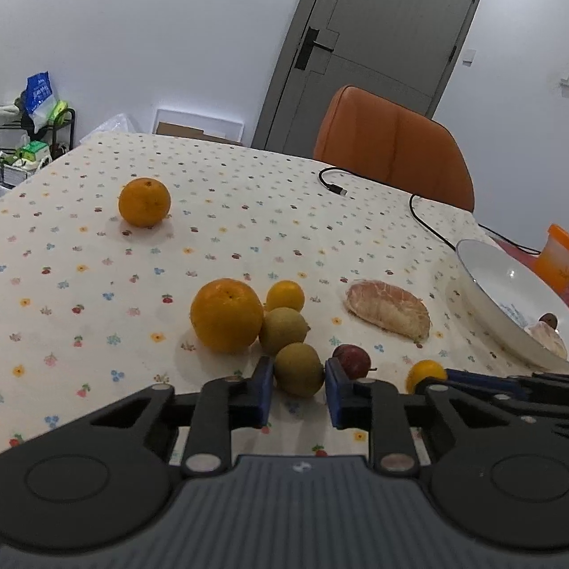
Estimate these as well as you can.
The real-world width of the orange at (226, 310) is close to 3.7 centimetres.
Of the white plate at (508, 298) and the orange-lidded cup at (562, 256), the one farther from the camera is the orange-lidded cup.
